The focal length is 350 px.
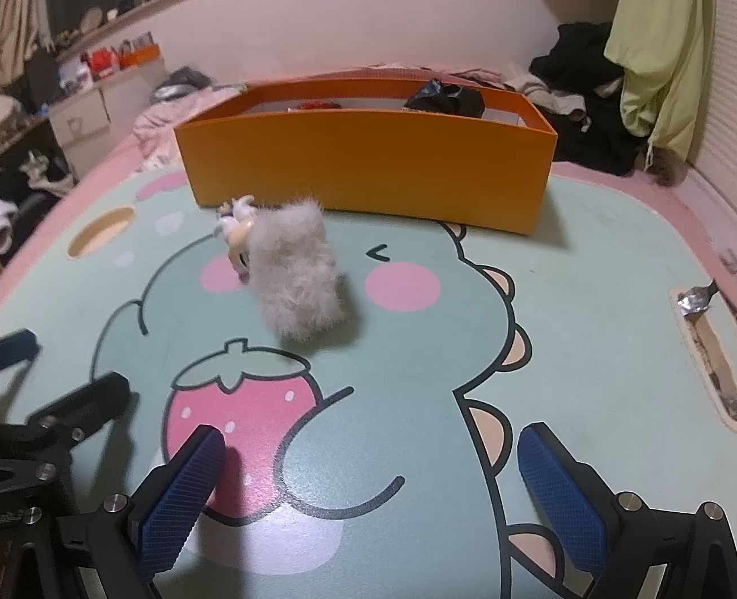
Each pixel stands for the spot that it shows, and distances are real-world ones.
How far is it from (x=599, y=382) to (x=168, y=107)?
1238 millimetres

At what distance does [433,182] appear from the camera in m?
0.185

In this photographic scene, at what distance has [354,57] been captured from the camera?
1087 millimetres

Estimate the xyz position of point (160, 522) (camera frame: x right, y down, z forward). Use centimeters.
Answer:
(-5.0, 5.2, 6.0)

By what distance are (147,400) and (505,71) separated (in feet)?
4.592

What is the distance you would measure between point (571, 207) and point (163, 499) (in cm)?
28.6

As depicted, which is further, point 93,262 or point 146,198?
point 146,198

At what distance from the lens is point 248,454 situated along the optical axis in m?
0.108

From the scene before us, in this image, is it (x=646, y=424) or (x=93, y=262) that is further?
(x=93, y=262)

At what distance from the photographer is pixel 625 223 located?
21.6 cm

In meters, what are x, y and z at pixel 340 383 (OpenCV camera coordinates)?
(-0.011, 0.032, 0.130)

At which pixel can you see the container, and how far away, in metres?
[371,169], 0.187 metres

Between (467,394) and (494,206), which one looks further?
(494,206)

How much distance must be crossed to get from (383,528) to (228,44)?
5.120 feet

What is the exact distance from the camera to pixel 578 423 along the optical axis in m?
0.111

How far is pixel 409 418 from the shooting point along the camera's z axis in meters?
0.118

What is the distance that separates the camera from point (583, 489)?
63 millimetres

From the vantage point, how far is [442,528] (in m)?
0.089
